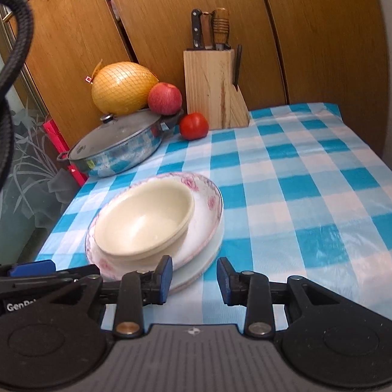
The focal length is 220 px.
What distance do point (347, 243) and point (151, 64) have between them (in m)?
0.60

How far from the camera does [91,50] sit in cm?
51.1

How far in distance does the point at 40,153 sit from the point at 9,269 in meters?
0.81

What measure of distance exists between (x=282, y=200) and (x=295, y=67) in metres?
0.43

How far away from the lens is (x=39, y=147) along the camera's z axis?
2.492 ft

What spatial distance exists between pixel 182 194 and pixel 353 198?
239 millimetres

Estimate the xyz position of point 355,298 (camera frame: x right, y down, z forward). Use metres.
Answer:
(0.163, 0.101, 0.167)

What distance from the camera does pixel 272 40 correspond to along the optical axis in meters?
0.46

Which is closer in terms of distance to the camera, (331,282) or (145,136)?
(331,282)

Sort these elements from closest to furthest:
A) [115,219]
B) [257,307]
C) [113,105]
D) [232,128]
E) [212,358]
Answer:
[212,358], [257,307], [115,219], [113,105], [232,128]

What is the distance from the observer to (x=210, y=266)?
24.7 centimetres

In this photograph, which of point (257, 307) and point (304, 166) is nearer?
point (257, 307)

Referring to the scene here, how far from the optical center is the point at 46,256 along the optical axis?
342 millimetres

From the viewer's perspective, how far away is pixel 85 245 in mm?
254

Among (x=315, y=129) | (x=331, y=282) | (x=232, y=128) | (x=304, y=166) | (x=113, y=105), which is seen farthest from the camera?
(x=232, y=128)

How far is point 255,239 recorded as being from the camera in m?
0.26

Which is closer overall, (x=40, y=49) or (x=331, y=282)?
(x=331, y=282)

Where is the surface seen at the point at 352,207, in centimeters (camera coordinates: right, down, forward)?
(21.3, 1.3, 25.3)

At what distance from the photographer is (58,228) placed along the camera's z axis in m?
0.40

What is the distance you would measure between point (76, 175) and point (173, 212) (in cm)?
83.4

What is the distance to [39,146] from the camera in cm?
76.3

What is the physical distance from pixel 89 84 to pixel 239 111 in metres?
0.46

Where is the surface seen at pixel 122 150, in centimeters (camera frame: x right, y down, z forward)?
(-15.3, -9.6, 44.7)
